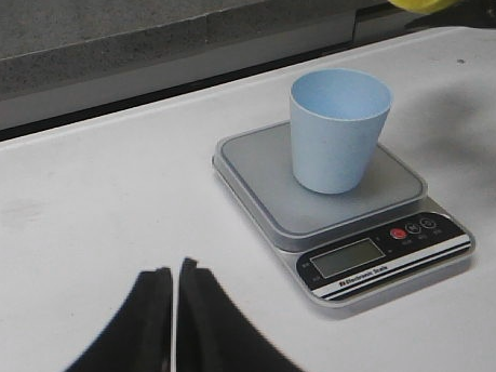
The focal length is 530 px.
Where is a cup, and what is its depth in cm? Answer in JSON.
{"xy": [339, 105], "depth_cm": 44.7}
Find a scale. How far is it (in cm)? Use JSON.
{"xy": [363, 242], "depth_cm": 42.4}
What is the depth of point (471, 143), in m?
0.539
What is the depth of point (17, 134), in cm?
61.4
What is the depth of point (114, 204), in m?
0.508
